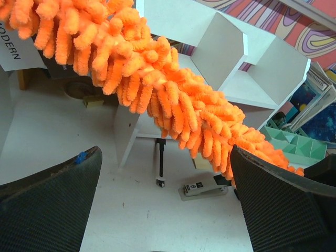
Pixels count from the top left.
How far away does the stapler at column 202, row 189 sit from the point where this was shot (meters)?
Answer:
Somewhere near 0.489 meters.
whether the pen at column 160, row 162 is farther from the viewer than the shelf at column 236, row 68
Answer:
Yes
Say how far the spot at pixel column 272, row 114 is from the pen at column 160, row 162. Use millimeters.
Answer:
My estimate is 300 millimeters.
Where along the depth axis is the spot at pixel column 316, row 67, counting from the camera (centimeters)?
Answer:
About 78.0 centimeters from the camera.
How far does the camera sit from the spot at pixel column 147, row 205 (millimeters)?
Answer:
Roughly 450 millimeters.
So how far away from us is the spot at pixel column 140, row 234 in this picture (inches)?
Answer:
Maybe 15.7 inches.
